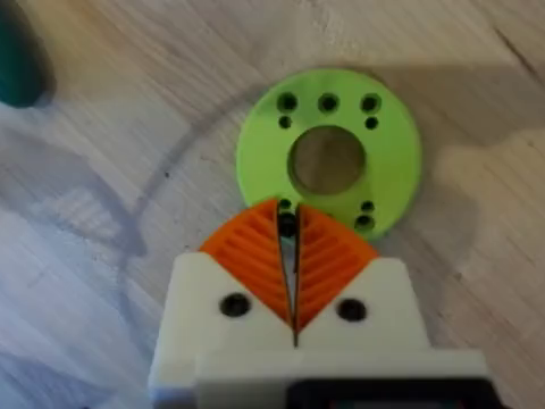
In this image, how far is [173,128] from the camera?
221 mm

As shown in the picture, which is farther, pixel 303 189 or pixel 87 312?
pixel 87 312

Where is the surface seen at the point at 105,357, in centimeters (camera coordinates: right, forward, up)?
(-10.2, 25.9, -9.4)

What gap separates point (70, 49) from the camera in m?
0.218

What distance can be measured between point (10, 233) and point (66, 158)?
5.9cm

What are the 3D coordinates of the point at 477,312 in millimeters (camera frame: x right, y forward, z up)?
(113, 226, -60)

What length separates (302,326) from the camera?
0.135m

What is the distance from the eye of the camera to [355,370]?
11.0 centimetres

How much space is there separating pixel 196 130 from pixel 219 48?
4.3cm

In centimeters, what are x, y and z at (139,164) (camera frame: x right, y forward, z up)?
(-7.2, 22.8, 2.2)

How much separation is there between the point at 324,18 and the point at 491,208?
12.9 cm

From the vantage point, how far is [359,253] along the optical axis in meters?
0.167

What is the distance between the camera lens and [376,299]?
5.75 inches

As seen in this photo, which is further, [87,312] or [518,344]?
[87,312]

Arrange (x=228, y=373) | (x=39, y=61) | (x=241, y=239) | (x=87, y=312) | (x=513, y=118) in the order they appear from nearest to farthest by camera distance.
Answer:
(x=228, y=373), (x=241, y=239), (x=513, y=118), (x=39, y=61), (x=87, y=312)

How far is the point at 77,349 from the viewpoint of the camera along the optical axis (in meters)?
0.260

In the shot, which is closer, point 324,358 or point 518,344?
point 324,358

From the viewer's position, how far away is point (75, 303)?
0.253 metres

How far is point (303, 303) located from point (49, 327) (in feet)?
0.628

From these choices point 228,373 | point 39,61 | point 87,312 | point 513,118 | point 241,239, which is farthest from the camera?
point 87,312

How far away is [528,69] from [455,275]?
0.110m

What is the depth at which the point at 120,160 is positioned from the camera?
22.9 centimetres

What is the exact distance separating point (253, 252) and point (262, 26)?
0.372 ft
